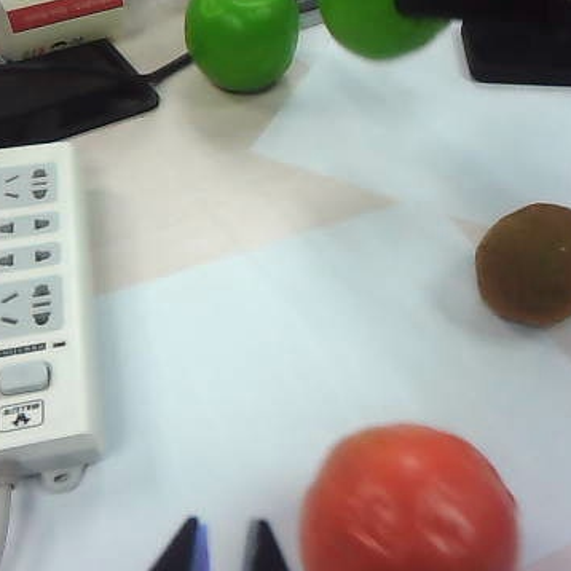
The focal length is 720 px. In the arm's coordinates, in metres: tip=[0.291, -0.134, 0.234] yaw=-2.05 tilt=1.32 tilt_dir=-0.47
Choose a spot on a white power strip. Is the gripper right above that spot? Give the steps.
White power strip: pixel (26, 311)
Where the gripper would land: below the image
Gap right in the image: about -0.125 m
Gap up in the image: about 0.180 m
Image right, in the arm's axes = (cos(yaw), sin(yaw)) = (cos(-2.05), sin(-2.05)) = (-0.461, -0.887)
Image up, in the arm's axes = (-sin(yaw), cos(yaw)) = (0.887, -0.461)
Move = gap right * image right + gap up * image up = -0.125 * (-0.461, -0.887) + 0.180 * (0.887, -0.461) = (0.217, 0.028) m
New position = tip + move = (0.291, -0.134) + (0.217, 0.028) = (0.508, -0.106) m
Length of the move = sqrt(0.217^2 + 0.028^2) = 0.219 m
Lined up (within 0.02 m)? 0.219 >= 0.02, so no
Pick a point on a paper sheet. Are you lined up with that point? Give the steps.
Paper sheet: pixel (300, 337)
Where the gripper would land: below the image
Gap right in the image: about 0.002 m
Gap up in the image: about 0.197 m
Image right, in the arm's axes = (cos(yaw), sin(yaw)) = (cos(-2.05), sin(-2.05)) = (-0.461, -0.887)
Image up, in the arm's axes = (-sin(yaw), cos(yaw)) = (0.887, -0.461)
Move = gap right * image right + gap up * image up = 0.002 * (-0.461, -0.887) + 0.197 * (0.887, -0.461) = (0.174, -0.093) m
New position = tip + move = (0.291, -0.134) + (0.174, -0.093) = (0.465, -0.227) m
Length of the move = sqrt(0.174^2 + (-0.093)^2) = 0.197 m
Lined up (within 0.02 m)? 0.197 >= 0.02, so no
